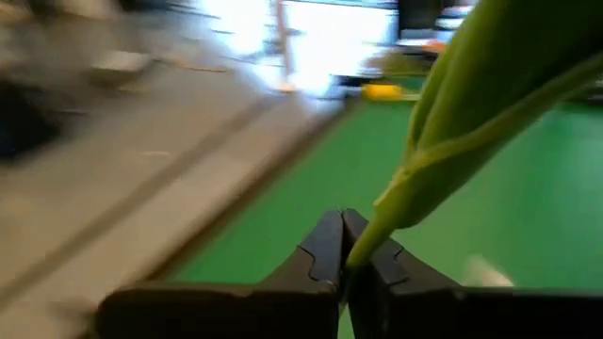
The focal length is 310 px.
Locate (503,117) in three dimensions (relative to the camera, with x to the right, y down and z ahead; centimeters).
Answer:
(4.1, -1.1, 6.2)

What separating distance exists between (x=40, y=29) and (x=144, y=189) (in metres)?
2.083

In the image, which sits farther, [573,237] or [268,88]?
[268,88]

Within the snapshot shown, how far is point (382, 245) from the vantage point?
76mm

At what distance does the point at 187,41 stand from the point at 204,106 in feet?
4.557

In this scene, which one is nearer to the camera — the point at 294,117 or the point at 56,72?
the point at 294,117

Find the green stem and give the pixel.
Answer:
(396, 203)

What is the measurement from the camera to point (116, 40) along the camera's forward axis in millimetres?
3060

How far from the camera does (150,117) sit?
2360mm

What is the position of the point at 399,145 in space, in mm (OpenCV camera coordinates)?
(177, -51, 566)

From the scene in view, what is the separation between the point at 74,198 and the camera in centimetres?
177.7

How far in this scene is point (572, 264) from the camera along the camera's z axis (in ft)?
1.215

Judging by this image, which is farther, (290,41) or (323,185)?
(290,41)

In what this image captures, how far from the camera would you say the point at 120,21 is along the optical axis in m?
3.077

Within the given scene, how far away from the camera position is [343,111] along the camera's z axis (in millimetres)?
653

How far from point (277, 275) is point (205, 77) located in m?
2.972

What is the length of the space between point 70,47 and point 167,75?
90.7 cm

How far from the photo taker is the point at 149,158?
1.983 m
